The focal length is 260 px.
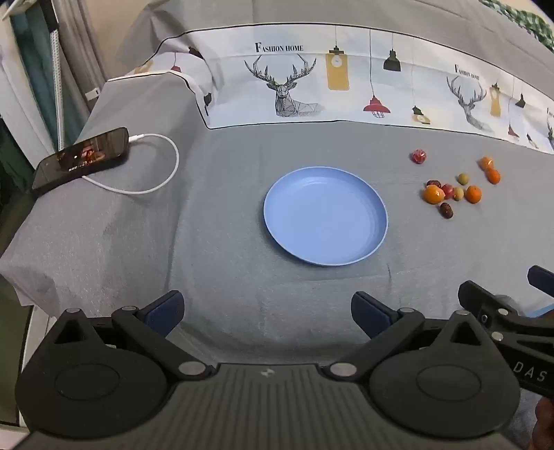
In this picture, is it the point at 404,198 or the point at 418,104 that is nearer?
the point at 404,198

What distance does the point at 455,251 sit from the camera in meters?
0.36

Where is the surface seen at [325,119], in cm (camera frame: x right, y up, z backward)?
(13.7, 27.5, -58.3)

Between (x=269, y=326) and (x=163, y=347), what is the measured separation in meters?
0.28

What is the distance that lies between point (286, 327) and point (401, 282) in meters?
0.18

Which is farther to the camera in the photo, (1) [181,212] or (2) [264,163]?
(2) [264,163]

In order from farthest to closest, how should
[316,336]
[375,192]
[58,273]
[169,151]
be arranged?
[375,192]
[169,151]
[316,336]
[58,273]

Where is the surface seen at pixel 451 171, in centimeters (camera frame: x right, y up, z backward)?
(42.0, 13.6, -47.6)

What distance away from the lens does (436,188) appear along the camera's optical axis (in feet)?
1.35

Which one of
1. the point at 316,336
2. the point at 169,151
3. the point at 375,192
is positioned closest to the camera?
the point at 316,336

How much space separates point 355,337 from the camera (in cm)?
31.0

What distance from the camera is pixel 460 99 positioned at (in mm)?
581

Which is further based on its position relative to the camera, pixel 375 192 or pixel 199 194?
pixel 199 194

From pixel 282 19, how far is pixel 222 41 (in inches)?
6.69

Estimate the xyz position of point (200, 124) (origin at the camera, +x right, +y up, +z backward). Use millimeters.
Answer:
(-159, 242, -535)

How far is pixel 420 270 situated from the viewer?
351 millimetres

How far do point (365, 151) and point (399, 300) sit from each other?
331mm

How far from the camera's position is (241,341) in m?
0.32

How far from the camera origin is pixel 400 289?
1.106 feet

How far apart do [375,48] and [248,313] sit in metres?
0.72

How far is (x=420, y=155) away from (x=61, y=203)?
2.127ft

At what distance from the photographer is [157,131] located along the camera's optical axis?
35.6 centimetres

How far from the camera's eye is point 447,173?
18.62 inches
